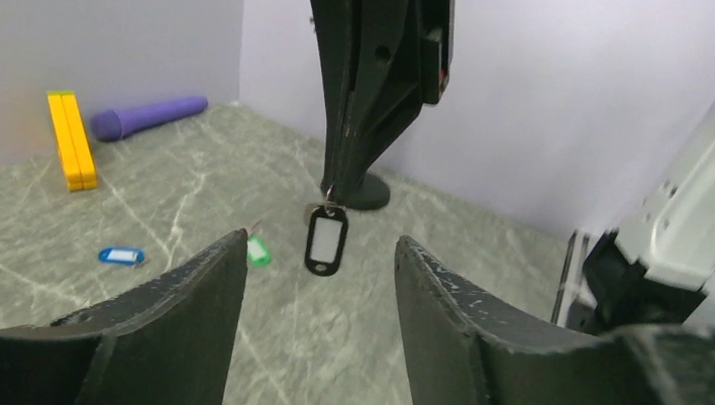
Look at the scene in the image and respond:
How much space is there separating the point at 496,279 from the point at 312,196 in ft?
0.93

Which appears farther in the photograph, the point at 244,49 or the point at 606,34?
the point at 244,49

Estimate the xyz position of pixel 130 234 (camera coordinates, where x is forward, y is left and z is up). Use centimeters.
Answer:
(50.9, 27.1, -3.9)

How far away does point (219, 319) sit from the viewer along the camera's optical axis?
4.48 inches

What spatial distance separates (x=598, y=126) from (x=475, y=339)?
2.207 feet

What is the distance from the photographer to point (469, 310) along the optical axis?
85 mm

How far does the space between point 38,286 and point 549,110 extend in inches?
27.11

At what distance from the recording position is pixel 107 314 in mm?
77

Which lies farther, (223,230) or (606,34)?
(606,34)

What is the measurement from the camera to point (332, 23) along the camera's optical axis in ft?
0.67

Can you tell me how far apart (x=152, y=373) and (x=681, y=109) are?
2.318 ft

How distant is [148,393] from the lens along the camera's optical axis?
7.2 cm

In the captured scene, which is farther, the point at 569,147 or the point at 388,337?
the point at 569,147

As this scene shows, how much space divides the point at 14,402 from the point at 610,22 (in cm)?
70.3

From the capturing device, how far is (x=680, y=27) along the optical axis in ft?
1.81

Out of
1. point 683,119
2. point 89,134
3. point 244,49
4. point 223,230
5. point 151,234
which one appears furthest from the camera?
point 244,49

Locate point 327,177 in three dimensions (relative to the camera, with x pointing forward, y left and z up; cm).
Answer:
(23.4, 1.6, 1.4)

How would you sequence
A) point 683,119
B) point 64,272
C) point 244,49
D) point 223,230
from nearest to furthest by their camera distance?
point 64,272, point 223,230, point 683,119, point 244,49

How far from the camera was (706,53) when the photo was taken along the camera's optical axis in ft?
1.80

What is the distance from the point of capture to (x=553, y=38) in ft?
2.03

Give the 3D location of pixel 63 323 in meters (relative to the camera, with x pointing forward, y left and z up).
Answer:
(0.073, 0.051, -0.021)

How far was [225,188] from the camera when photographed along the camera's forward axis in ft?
2.07

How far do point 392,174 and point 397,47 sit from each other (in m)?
0.57
